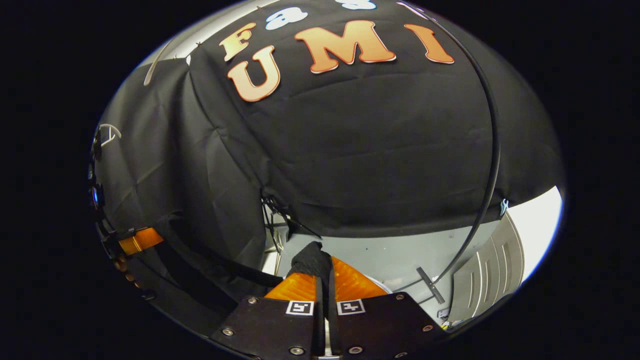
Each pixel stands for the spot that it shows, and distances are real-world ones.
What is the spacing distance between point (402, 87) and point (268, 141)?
0.732 metres

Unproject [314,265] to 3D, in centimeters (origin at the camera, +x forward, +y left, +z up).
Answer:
(11.4, 0.6, -7.6)

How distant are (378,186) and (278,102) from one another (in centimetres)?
68.4

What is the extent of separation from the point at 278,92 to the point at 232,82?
0.377 metres

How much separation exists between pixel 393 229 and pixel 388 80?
0.901 metres

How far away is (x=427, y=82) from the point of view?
0.431 m

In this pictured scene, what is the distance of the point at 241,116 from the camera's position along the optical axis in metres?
0.799

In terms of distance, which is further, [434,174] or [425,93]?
[434,174]

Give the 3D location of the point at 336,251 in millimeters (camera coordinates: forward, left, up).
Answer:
(889, -94, -468)

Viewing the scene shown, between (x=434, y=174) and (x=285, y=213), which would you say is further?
(x=285, y=213)

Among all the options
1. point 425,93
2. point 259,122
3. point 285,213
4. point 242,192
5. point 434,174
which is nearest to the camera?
point 425,93

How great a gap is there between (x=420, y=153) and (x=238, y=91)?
102.3cm

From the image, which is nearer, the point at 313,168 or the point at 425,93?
the point at 425,93

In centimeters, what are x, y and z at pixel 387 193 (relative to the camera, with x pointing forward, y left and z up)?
(76.4, -33.6, -5.6)

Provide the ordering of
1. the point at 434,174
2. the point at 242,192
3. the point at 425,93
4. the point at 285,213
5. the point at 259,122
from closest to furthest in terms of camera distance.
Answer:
1. the point at 425,93
2. the point at 434,174
3. the point at 259,122
4. the point at 242,192
5. the point at 285,213

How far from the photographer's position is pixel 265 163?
91.0cm

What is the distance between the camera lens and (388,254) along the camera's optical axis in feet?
2.536

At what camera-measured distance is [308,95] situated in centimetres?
61.3

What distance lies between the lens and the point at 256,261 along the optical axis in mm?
823

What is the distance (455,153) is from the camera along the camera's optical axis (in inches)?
21.73

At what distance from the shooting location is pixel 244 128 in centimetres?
82.9

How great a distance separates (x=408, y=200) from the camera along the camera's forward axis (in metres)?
0.751

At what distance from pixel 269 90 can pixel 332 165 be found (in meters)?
0.542
